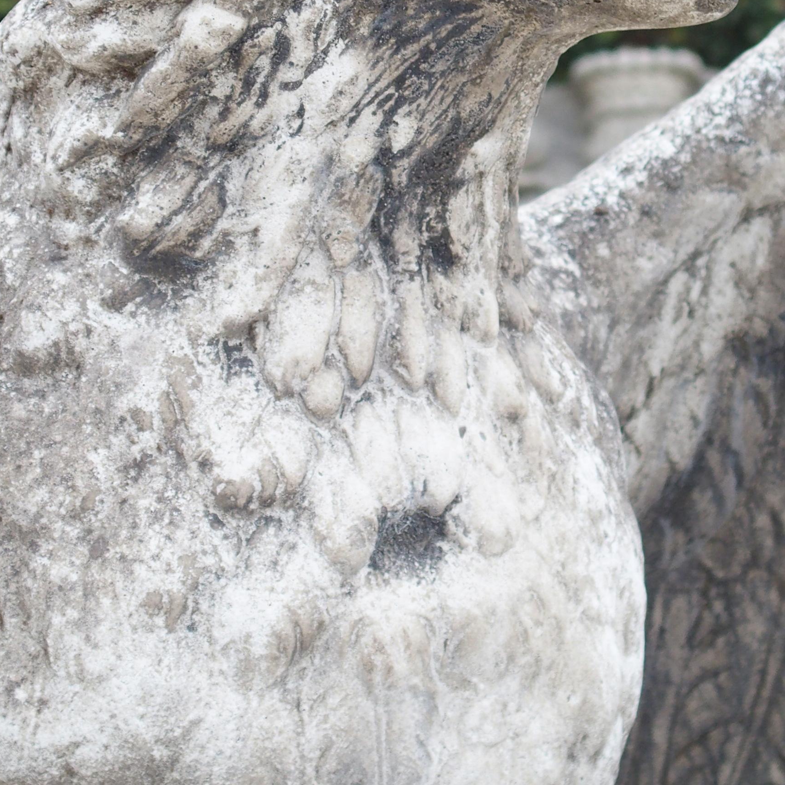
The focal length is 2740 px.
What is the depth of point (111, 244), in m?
1.434
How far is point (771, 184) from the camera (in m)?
1.636
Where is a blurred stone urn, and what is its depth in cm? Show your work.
Location: (603, 107)
Edge pixels: (522, 169), (689, 51)
Apparent size = √((689 - 522)² + (169 - 51)²) = 204 px
Actual size ≈ 24.0 cm
Distance from the camera = focal length · actual size / apparent size = 2740 · 24.0 / 204 = 322.4 cm
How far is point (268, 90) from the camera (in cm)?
142.0
